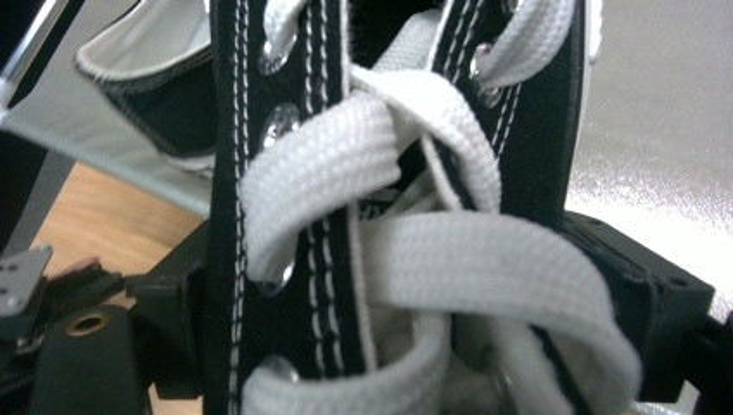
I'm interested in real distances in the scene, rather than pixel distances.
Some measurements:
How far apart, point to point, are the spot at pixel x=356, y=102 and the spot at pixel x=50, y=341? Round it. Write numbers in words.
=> six centimetres
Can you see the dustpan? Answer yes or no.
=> no
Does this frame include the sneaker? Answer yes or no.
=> yes
